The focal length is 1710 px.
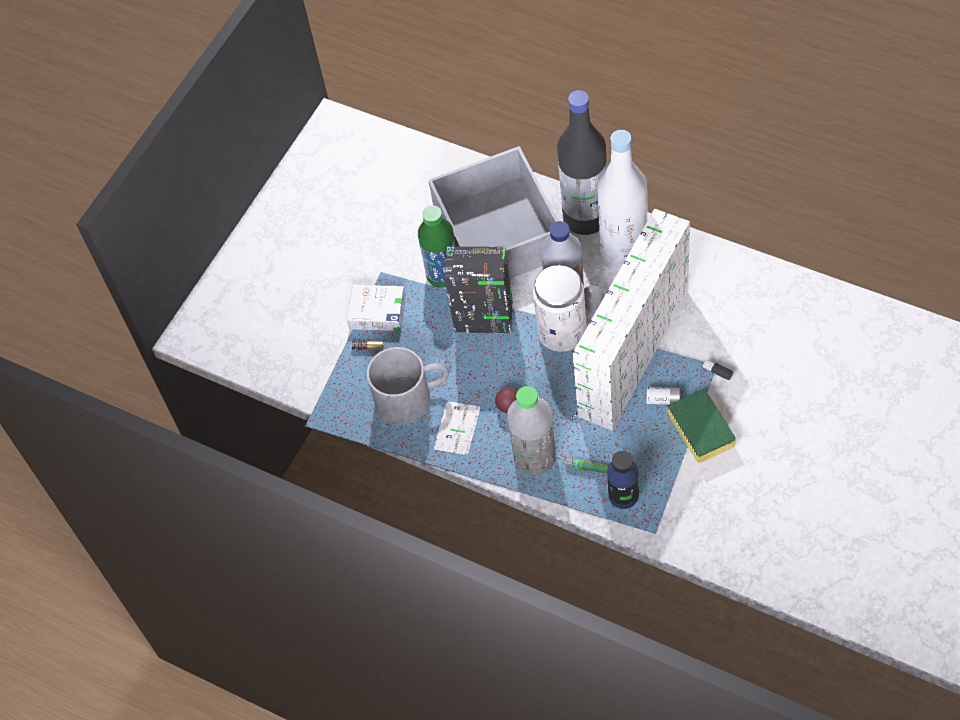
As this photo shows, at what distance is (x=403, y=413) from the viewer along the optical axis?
8.563 ft

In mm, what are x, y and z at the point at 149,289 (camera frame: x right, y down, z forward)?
(-518, -111, 2681)

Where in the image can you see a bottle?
[621,203]

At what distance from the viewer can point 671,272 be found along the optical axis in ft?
8.426

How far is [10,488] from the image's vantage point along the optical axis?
347.8cm

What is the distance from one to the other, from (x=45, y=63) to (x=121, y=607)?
1.444 metres

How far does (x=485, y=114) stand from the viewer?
3870 mm

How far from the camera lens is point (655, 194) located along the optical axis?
371.3 centimetres

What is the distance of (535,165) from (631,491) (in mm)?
1438

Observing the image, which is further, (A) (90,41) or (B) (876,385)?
(A) (90,41)

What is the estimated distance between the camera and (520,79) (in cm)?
391.4

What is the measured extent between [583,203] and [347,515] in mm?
821

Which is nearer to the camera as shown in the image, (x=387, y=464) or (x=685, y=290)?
(x=685, y=290)

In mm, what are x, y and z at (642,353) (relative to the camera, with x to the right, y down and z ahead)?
(246, -10, 2591)

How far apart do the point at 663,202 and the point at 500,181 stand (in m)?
0.924

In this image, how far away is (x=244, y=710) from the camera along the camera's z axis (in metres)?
3.187

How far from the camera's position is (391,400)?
2576mm

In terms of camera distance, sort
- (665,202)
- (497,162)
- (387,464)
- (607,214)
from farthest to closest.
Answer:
(665,202)
(387,464)
(497,162)
(607,214)
